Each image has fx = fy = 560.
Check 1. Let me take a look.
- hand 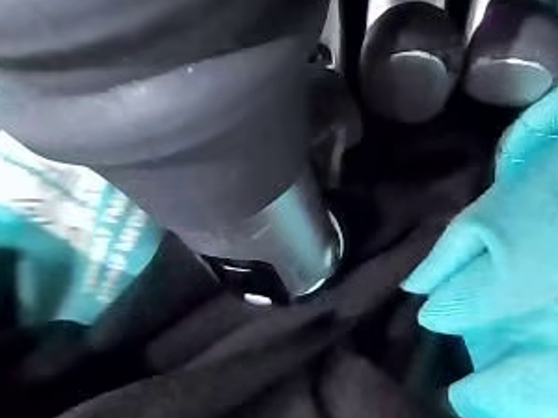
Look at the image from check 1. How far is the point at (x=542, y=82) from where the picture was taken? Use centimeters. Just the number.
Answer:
8.5
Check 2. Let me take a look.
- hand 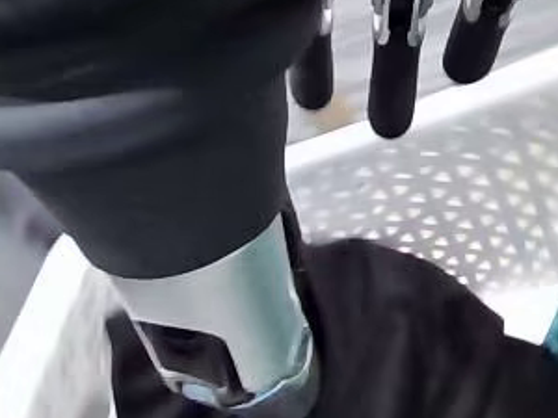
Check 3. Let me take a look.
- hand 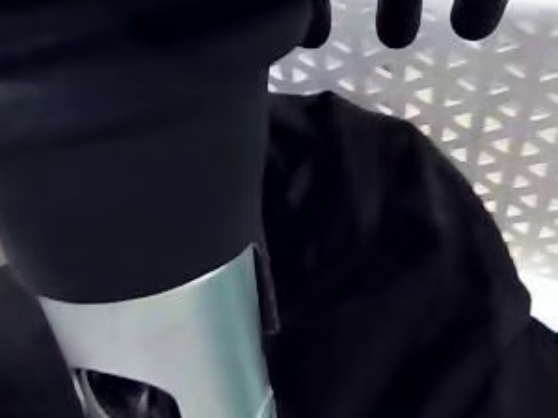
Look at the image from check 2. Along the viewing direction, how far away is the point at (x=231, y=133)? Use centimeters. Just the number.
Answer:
6.0
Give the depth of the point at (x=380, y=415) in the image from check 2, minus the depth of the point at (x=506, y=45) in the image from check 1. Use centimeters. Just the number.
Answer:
10.1
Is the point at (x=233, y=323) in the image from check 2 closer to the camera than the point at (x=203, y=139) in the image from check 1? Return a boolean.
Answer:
false
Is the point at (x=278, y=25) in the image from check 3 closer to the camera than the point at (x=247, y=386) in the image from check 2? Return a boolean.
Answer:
true
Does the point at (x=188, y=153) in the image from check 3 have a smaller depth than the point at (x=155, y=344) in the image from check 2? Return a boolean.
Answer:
true
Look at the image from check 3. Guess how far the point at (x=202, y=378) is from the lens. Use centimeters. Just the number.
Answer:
6.8
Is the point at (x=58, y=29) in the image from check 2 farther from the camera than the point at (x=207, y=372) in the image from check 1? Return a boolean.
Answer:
false
